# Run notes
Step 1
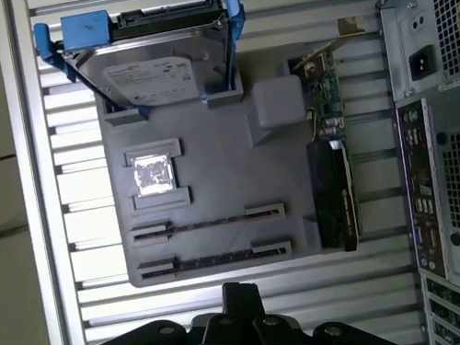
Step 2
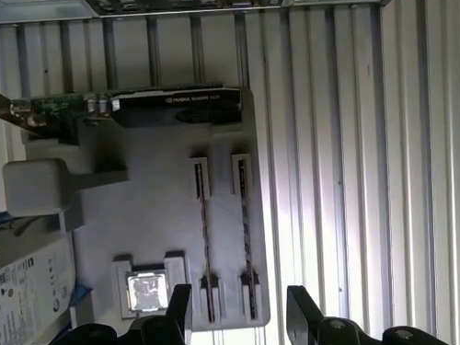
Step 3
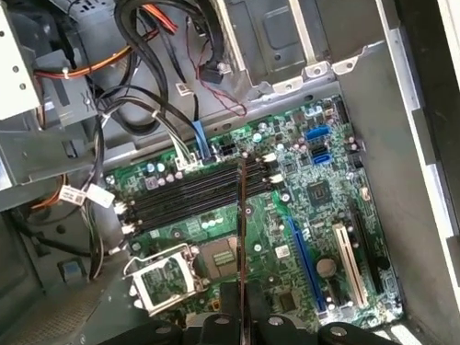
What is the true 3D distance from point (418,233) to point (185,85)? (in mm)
240 mm
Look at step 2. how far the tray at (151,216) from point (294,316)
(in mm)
205 mm
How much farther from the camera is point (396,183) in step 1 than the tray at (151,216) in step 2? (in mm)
49 mm
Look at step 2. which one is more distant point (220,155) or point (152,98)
Point (220,155)
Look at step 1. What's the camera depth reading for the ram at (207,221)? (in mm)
350 mm
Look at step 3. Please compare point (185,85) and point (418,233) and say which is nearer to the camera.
Point (418,233)
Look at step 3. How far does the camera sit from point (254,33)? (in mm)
354 mm
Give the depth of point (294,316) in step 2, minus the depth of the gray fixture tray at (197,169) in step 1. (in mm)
-215 mm
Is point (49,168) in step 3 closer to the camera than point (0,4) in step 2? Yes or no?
Yes
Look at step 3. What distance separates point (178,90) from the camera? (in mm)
336 mm
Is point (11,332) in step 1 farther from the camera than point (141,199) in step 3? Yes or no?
Yes
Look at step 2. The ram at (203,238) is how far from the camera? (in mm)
318 mm
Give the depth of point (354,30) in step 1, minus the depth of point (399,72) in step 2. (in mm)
-87 mm
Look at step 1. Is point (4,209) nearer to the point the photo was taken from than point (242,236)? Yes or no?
No
